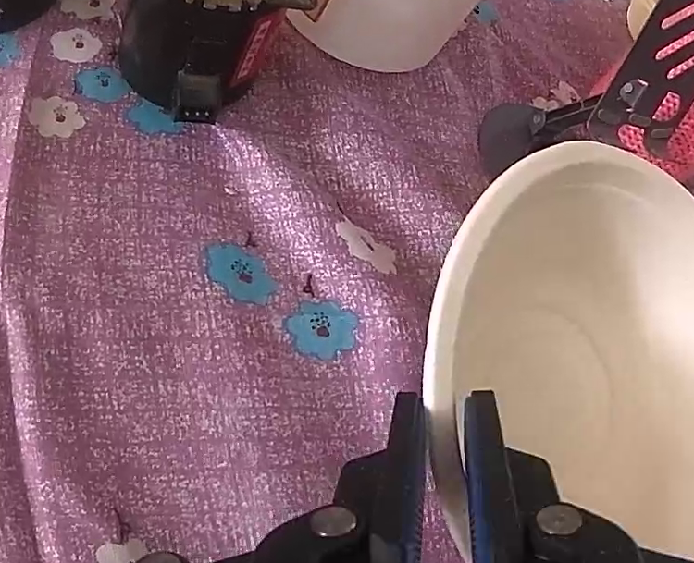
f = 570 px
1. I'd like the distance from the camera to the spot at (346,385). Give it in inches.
Approximately 7.1 in
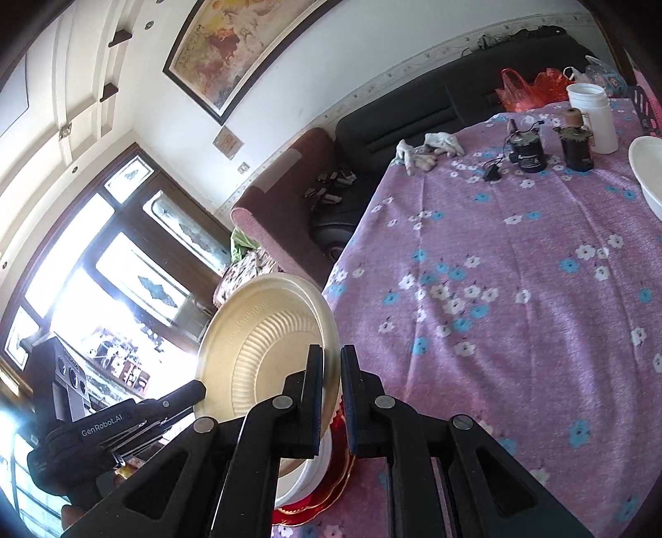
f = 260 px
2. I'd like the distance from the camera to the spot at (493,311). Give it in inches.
Approximately 8.9 in
